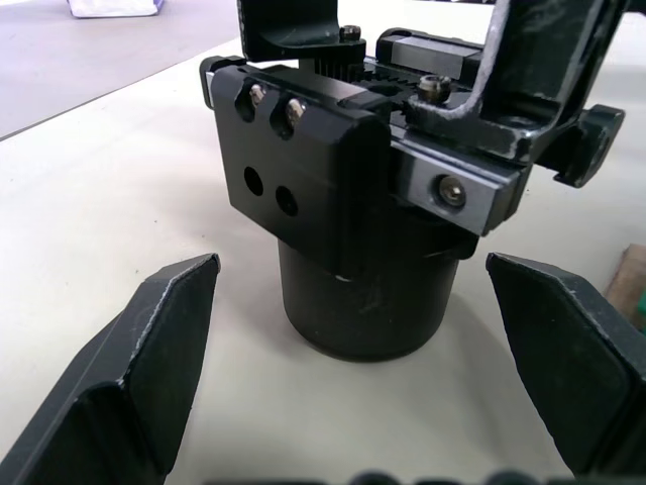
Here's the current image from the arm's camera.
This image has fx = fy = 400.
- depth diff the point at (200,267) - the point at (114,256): -3.8 cm
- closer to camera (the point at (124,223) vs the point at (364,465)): the point at (364,465)
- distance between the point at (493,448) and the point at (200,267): 7.2 cm
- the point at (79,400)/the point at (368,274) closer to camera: the point at (79,400)
